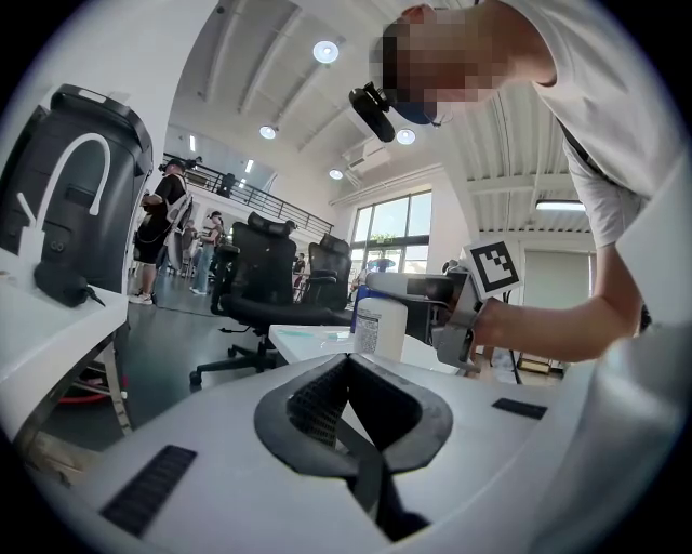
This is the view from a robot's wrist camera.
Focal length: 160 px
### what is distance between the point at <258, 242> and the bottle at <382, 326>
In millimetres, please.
1214 mm

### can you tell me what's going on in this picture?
it's a fisheye view of a bright, high-ceilinged workspace, with someone in a white top leaning over in the foreground, office chairs, a white table and other people in the background.

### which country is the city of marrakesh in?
morocco

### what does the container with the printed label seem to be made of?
it looks like it's made of plastic.

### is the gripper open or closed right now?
it looks closed, with the tips of its black fingers meeting.

